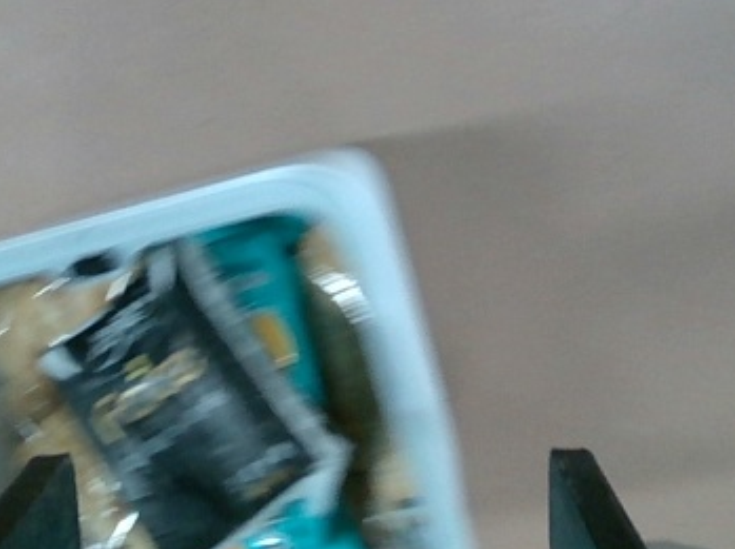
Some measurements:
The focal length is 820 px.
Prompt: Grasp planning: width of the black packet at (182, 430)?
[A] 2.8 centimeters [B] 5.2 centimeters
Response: B

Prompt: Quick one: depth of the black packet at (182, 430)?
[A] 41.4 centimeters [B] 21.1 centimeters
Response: B

